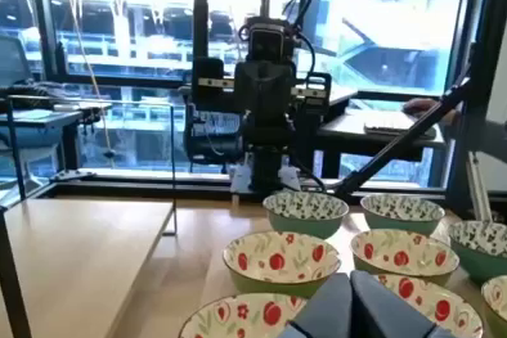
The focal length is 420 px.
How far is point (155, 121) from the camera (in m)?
2.96
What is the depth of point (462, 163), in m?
0.75
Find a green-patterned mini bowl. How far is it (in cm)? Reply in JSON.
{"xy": [391, 251], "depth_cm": 51.0}
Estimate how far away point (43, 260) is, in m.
0.42
